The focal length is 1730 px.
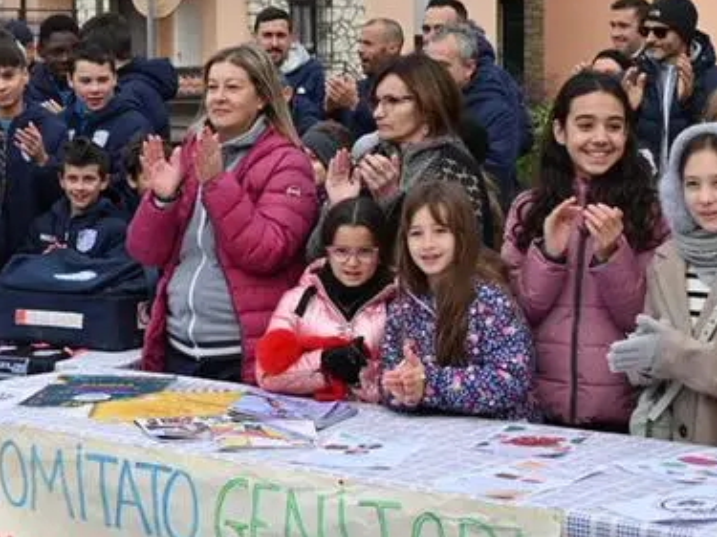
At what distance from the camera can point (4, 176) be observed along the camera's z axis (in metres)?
6.58

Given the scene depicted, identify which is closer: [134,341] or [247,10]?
[134,341]

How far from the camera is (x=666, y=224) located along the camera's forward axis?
496 cm

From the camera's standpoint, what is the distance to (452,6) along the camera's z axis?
810 centimetres

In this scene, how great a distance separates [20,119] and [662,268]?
3.22m

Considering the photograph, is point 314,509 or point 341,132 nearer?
point 314,509

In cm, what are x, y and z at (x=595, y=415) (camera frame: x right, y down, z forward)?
(65, 40, 481)

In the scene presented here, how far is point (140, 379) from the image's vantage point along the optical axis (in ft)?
17.2

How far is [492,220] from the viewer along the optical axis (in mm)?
6108

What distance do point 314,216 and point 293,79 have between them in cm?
378

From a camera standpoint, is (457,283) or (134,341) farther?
(134,341)

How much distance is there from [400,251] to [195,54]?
93.8 feet

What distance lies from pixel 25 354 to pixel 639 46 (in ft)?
12.9

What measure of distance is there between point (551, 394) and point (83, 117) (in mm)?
3113

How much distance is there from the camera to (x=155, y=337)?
5652mm

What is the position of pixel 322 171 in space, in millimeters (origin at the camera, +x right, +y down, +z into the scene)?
(-135, -363, 6434)

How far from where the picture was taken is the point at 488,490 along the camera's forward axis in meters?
3.89

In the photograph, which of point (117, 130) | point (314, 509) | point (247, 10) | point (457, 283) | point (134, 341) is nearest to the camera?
point (314, 509)

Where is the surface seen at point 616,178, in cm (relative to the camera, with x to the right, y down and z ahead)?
(75, -26, 506)

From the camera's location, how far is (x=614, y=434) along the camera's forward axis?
180 inches

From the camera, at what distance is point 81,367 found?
220 inches

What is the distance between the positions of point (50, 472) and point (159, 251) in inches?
46.8

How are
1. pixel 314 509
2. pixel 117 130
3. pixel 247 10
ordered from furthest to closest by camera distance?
pixel 247 10
pixel 117 130
pixel 314 509
